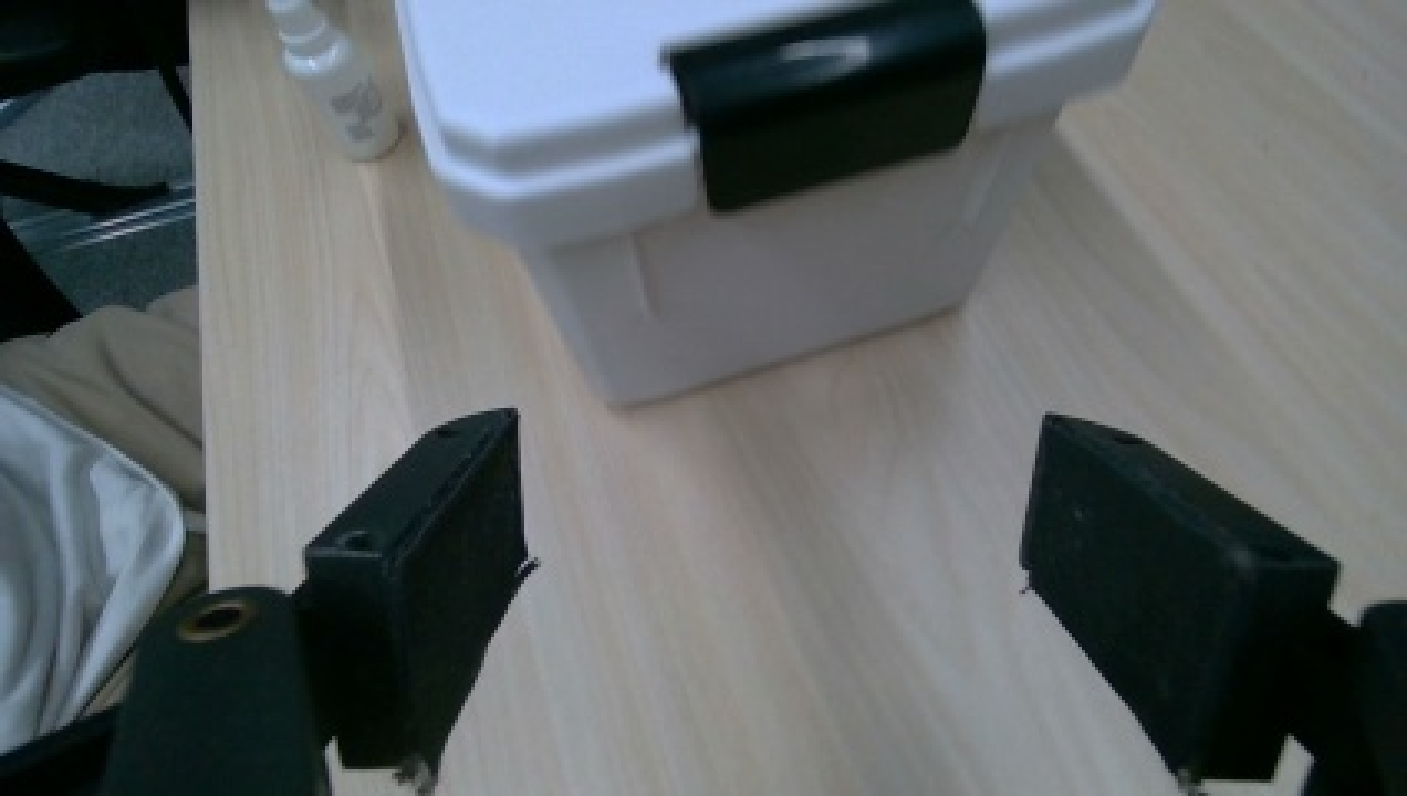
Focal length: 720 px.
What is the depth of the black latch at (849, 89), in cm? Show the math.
True size: about 6.4 cm
Endpoints: (699, 132), (983, 51)
Size in the image = sqrt((983 - 699)^2 + (132 - 51)^2) = 295 px
Depth = focal length * true size / size in the image = 720 * 6.4 / 295 = 15.6 cm
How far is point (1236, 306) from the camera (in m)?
0.285
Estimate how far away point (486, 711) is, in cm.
23.6
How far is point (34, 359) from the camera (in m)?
0.405
